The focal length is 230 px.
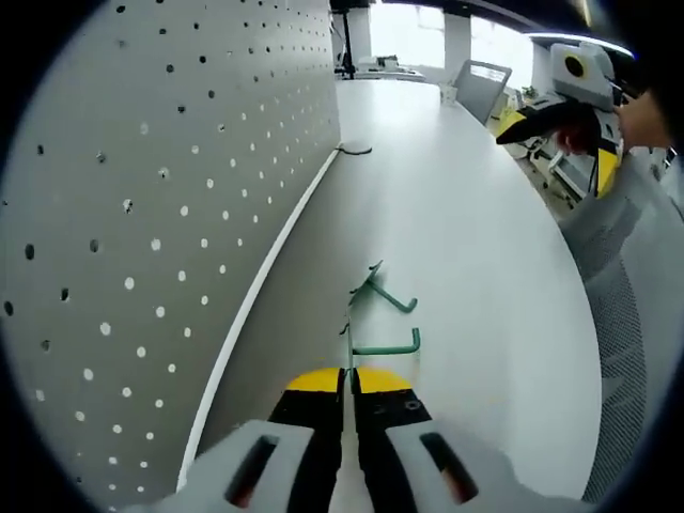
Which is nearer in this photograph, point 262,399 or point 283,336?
point 262,399

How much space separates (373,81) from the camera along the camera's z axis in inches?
46.47

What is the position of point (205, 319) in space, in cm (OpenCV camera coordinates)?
(-9.2, 3.8, 12.6)

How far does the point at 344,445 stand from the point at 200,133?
0.206 m

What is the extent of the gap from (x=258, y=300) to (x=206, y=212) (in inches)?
3.53

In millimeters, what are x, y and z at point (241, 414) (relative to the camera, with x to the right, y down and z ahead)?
(-73, 107, 120)

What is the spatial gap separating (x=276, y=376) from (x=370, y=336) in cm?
7.3

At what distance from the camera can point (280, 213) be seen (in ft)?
0.690

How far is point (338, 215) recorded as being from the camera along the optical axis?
241 millimetres

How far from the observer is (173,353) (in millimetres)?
96

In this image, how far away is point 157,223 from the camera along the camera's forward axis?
0.270 ft

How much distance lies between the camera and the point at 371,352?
14.7cm

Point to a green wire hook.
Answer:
[387, 350]

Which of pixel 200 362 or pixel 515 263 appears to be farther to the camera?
pixel 515 263

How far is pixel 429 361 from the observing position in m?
0.138

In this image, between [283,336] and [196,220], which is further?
[283,336]

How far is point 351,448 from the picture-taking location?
10.5cm

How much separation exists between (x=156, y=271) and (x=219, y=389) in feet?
0.331
